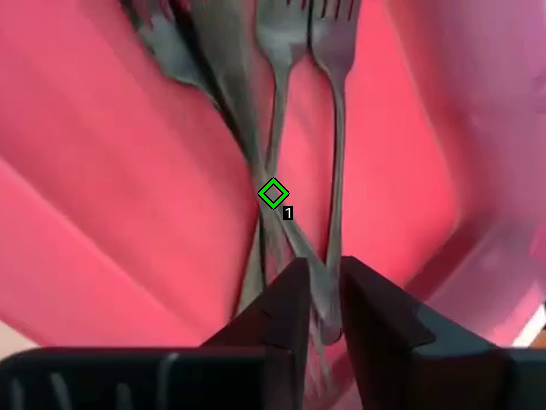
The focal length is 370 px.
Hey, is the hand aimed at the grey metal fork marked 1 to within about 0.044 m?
yep
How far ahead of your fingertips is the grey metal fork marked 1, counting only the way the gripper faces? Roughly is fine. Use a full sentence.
Looking down the gripper's axis, the fingertips are behind the grey metal fork marked 1 by 0.06 m.
